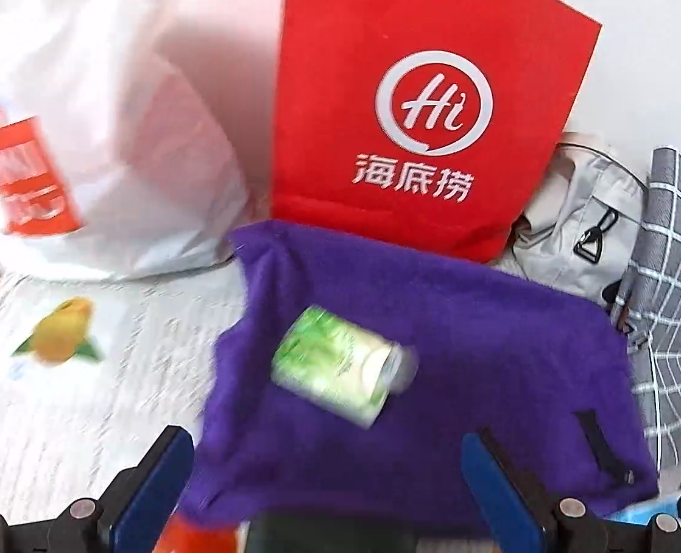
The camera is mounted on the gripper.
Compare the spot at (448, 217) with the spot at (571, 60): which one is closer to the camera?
the spot at (571, 60)
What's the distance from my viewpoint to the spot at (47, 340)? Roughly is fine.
23 cm
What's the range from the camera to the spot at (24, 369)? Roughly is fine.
21 cm
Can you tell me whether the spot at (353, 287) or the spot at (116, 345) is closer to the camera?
the spot at (116, 345)
